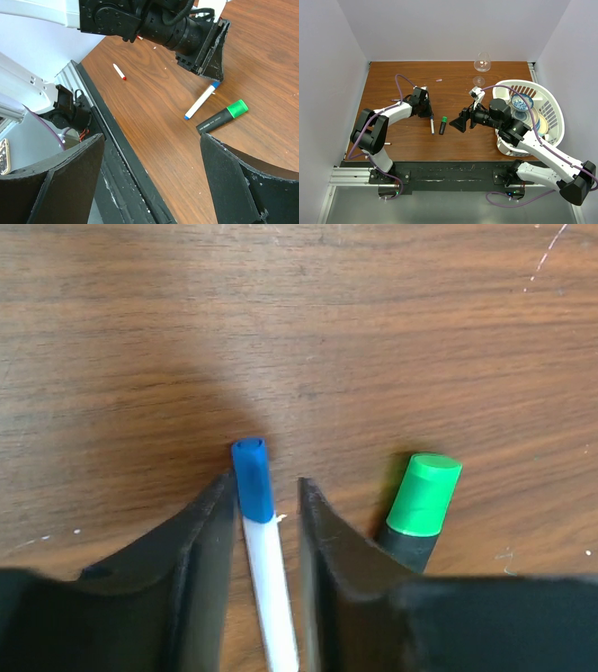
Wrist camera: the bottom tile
<question>Fingertips to the white pen at (273,614), what's the distance in m? Roughly is fine.</question>
<answer>0.07 meters.</answer>
<question>Which one are the fingertips closer to: the green cap at (424,492) or the blue cap at (251,476)?</question>
<answer>The blue cap.</answer>
